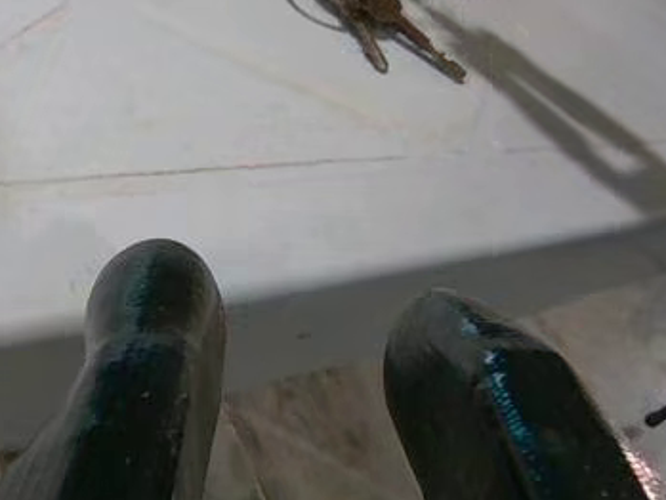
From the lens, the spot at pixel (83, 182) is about 15.2cm away.
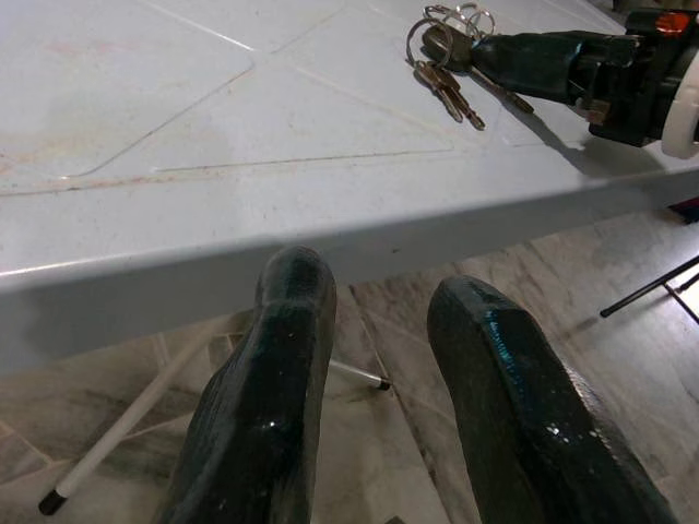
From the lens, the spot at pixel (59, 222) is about 11.9cm away.
